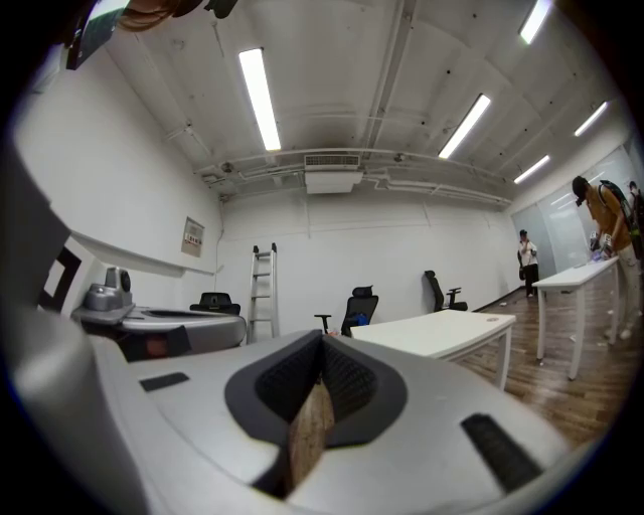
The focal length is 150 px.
What's the range from the camera to pixel column 303, row 281?
(1) 12.9ft
(2) 8.5ft
Answer: (2)
What depth would a depth sensor at the camera report for pixel column 208, row 165?
(1) 6.8ft
(2) 4.0ft
Answer: (1)
Pixel column 342, row 319 and pixel column 447, row 296: distance?
(1) 14.7ft
(2) 7.2ft
Answer: (2)
Check whether the distance from the camera to pixel column 199, row 203 exceeds 5ft.
(1) No
(2) Yes
Answer: (2)
How far is pixel column 295, row 234 from where the picture was taken?
(1) 9.2ft
(2) 29.7ft
(3) 16.5ft
Answer: (1)
